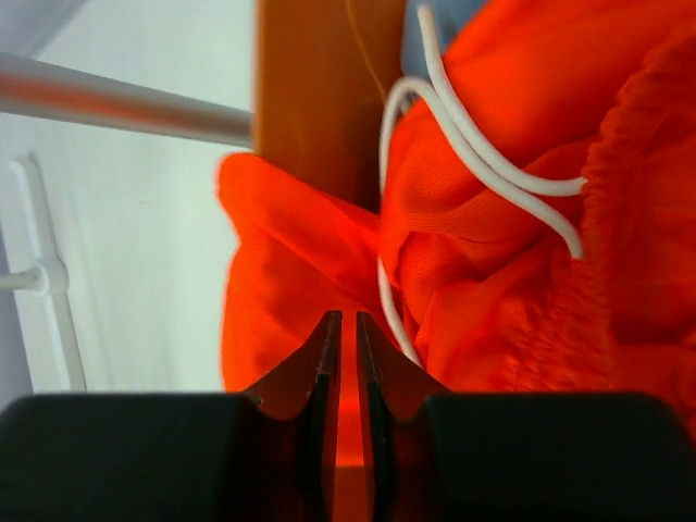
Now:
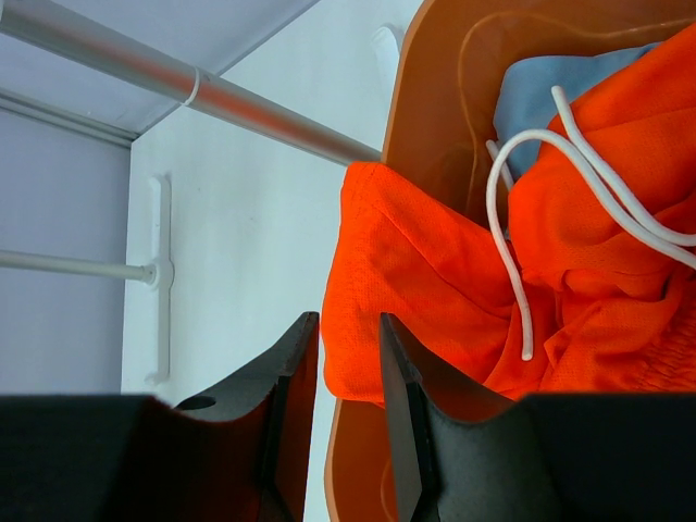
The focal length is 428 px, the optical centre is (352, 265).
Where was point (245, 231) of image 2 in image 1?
[137, 218]
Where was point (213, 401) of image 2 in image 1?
on the gripper
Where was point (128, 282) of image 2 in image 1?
[17, 293]
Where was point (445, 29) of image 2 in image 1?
out of view
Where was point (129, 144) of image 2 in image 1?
out of view
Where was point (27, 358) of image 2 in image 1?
out of view
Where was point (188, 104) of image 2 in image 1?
out of view
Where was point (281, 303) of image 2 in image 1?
[193, 299]
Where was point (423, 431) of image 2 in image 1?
on the gripper
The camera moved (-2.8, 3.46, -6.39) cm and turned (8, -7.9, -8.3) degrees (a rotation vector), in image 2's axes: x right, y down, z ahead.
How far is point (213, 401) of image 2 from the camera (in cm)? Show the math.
Same point in image 1: it moves with the camera, so can't triangulate
Estimated depth ≈ 7.3 cm
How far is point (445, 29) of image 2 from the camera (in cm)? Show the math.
Same point in image 1: out of view, so can't triangulate
Estimated depth ≈ 26.6 cm
